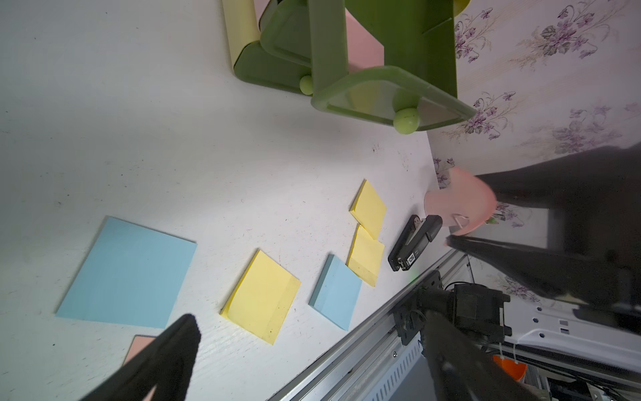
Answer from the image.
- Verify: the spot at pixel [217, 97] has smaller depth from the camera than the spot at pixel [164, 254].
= No.
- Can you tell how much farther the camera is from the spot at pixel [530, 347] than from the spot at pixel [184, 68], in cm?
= 9.1
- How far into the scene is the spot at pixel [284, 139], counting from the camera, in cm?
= 33.1
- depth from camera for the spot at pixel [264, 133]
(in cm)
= 31.2
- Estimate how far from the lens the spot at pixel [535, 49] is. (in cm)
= 54.2
